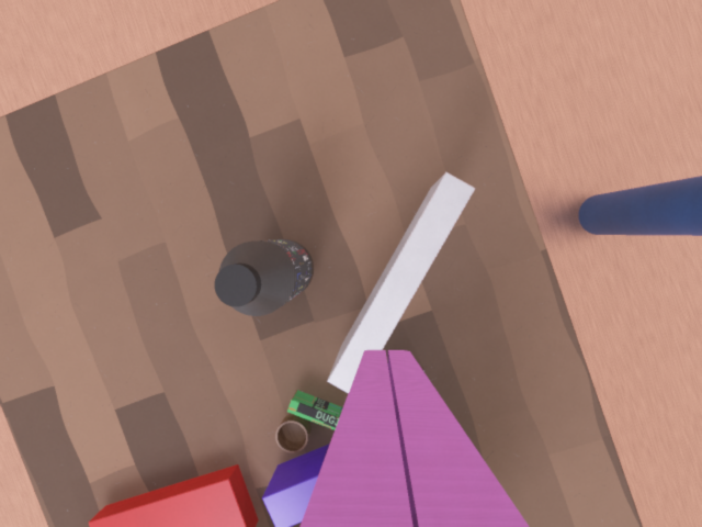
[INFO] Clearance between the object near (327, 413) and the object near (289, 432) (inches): 0.4
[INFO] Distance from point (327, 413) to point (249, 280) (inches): 7.9
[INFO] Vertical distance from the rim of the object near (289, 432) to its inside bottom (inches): 0.8
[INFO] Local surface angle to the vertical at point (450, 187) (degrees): 90
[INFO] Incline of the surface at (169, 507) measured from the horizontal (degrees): 0
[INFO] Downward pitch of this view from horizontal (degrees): 84
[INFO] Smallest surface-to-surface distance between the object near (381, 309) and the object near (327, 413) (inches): 2.3
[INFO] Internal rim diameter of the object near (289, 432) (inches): 1.2
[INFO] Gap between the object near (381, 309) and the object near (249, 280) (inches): 2.4
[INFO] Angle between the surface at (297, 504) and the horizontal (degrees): 0
